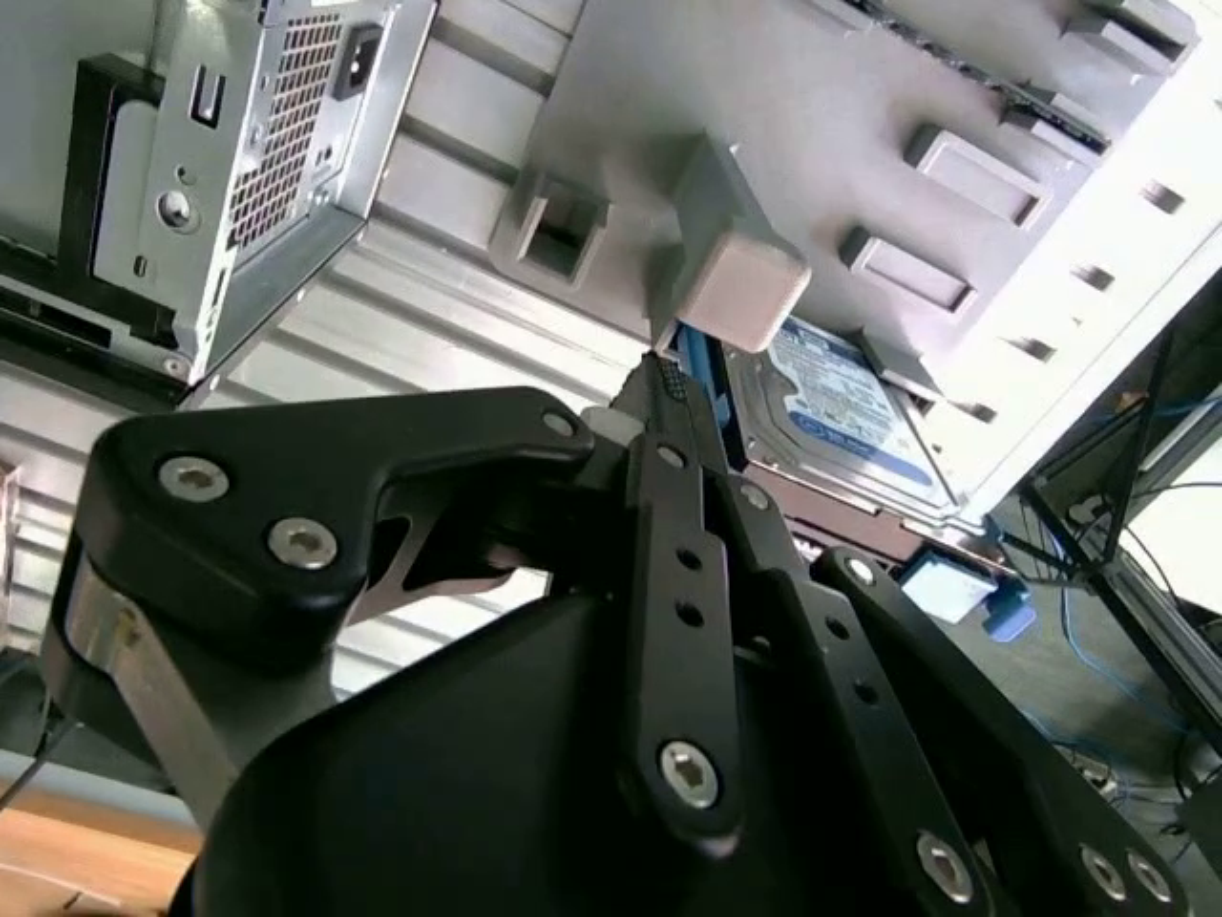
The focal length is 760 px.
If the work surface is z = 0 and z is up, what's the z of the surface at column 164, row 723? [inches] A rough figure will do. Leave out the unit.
11
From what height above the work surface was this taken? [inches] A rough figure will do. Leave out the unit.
13
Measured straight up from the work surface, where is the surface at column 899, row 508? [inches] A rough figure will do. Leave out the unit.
6
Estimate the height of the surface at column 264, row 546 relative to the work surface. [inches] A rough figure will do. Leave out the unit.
11
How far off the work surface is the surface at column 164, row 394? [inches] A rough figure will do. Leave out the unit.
7
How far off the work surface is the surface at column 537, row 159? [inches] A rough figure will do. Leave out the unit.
0
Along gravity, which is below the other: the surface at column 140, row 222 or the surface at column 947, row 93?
surface at column 947, row 93
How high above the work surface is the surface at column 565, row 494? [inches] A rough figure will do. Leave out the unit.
10
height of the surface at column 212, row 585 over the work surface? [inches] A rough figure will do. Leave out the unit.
11
